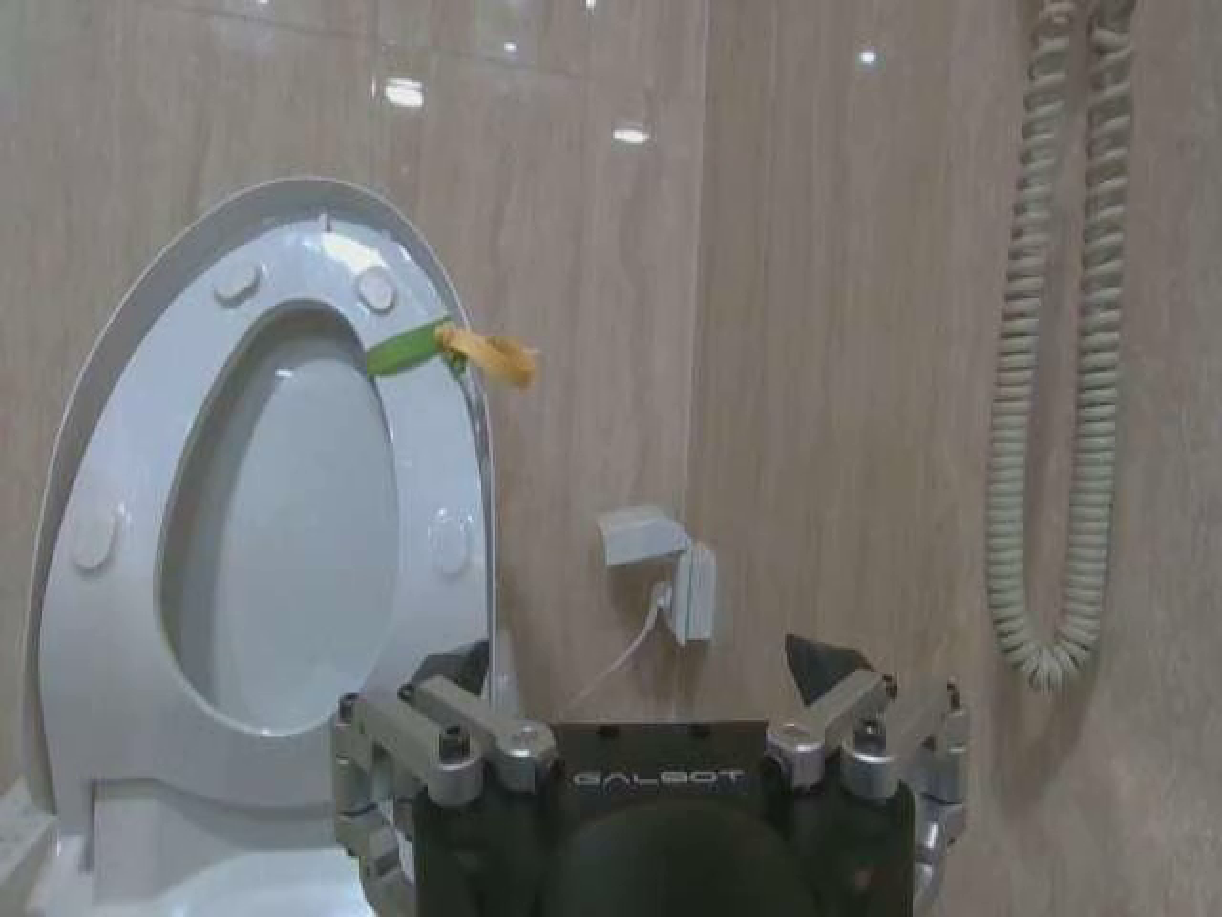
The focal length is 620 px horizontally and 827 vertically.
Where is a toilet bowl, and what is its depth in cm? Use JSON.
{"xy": [264, 533], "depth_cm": 61.0}
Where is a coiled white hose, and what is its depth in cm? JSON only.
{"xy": [1045, 663], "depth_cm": 31.3}
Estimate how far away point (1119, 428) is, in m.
0.313
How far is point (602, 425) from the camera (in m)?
0.968
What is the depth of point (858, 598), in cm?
52.1
